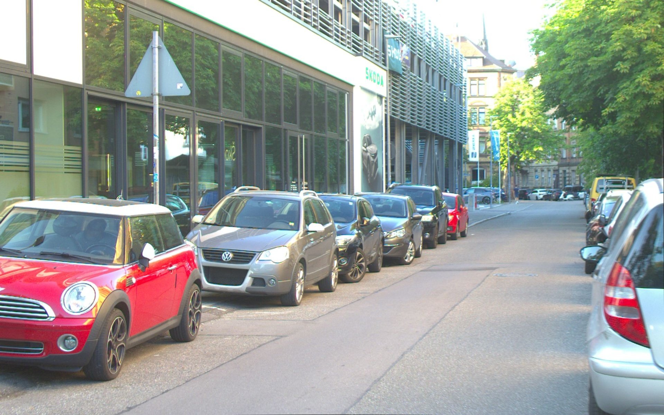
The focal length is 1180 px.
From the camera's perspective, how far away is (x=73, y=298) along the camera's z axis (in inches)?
376

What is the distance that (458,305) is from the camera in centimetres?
1561

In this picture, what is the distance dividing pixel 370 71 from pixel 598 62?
911cm

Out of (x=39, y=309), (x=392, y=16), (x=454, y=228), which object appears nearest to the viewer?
(x=39, y=309)

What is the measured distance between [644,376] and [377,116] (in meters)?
34.9

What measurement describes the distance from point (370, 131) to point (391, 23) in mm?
6949

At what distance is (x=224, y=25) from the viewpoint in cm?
2449

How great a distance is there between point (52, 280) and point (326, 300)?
756 cm

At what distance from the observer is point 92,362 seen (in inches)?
376

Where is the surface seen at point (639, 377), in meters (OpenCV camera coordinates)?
(1.62, 0.90, 6.17)

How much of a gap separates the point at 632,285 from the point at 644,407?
0.67 metres

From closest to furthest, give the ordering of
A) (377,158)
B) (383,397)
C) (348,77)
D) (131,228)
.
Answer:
(383,397)
(131,228)
(348,77)
(377,158)

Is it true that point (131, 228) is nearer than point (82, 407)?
No

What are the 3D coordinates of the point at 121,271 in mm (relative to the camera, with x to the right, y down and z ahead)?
(-1782, 584, 10126)

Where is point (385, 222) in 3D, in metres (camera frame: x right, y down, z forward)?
(1.04, 0.36, 22.28)

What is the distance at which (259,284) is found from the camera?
15.3m

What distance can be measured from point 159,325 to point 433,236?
2050 centimetres

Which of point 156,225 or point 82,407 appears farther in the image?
point 156,225

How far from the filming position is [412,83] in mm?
50452

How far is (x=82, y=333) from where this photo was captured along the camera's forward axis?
30.7ft

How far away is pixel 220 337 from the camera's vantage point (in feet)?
41.7

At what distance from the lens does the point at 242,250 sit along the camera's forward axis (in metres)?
15.3
